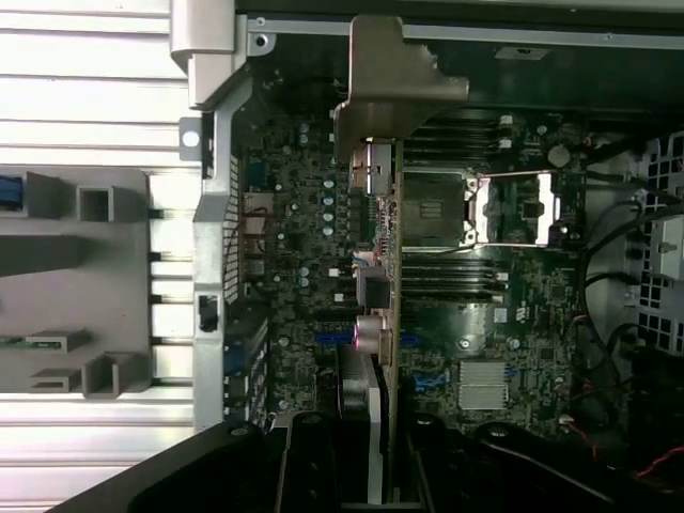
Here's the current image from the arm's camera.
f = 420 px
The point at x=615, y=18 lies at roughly 8.8 inches from the camera.
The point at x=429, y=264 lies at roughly 14.8 inches from the camera.
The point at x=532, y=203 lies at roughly 14.8 inches from the camera.
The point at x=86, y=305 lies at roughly 15.1 inches from the camera.
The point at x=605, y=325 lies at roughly 15.7 inches from the camera.
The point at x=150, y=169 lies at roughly 15.2 inches from the camera.
